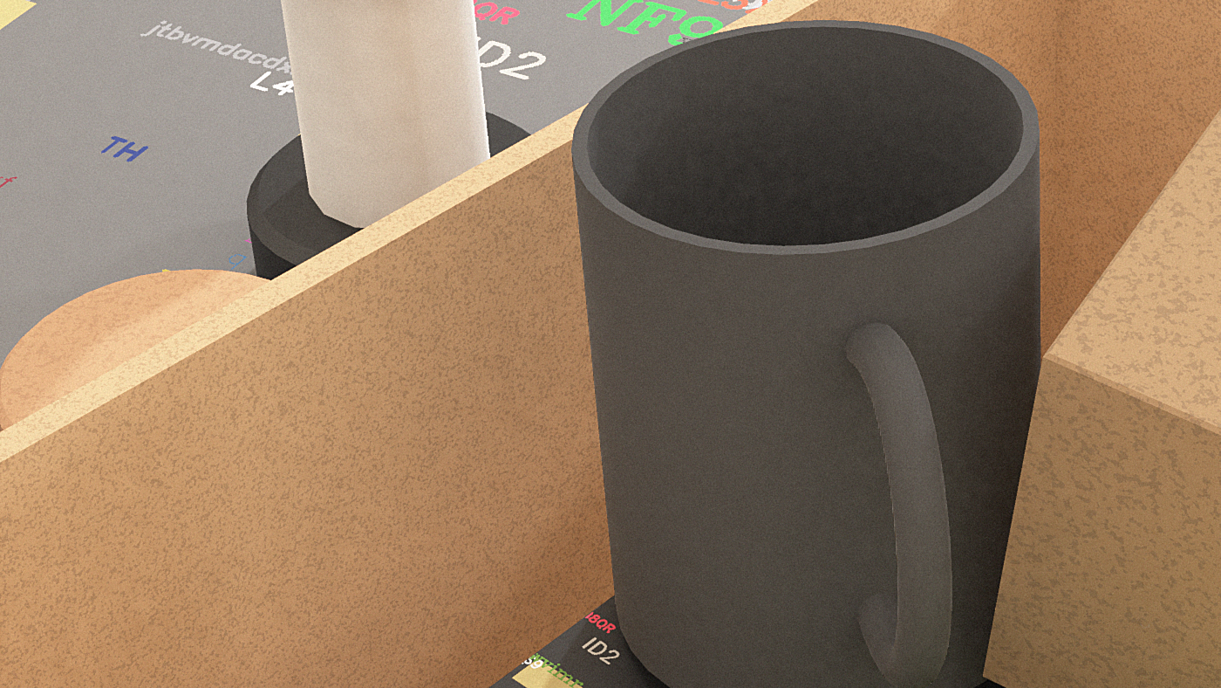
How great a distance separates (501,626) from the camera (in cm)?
76.3

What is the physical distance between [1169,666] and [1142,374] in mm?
68

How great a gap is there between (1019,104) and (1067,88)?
0.692 feet

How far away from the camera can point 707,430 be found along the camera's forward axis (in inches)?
24.23

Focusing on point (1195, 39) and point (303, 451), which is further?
point (1195, 39)

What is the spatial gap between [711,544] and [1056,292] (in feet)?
0.877

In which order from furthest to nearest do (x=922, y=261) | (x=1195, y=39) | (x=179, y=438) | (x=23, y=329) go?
(x=23, y=329) > (x=1195, y=39) > (x=179, y=438) > (x=922, y=261)

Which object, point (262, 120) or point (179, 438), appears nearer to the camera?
point (179, 438)

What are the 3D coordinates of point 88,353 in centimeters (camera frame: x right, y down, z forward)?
(-12.4, 0.2, 76.5)

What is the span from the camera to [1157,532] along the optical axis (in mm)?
588

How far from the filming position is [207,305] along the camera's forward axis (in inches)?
30.63

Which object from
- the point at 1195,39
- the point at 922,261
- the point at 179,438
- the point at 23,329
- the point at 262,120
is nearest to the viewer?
the point at 922,261

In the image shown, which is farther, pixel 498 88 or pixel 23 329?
pixel 498 88

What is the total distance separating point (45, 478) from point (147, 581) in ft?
0.140

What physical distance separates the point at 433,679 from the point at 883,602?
0.159m

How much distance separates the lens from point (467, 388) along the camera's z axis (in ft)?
2.362

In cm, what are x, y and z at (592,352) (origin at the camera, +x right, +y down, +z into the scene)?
(-0.4, 0.2, 64.5)

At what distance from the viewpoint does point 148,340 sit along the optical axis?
0.768 metres

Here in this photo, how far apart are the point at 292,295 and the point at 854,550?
0.434 ft

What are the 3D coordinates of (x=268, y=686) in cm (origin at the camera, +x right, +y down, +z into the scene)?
(-7.6, 7.6, 71.3)

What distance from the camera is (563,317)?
73.4 cm

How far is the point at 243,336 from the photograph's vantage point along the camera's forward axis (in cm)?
66.4

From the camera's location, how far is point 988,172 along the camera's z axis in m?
0.653
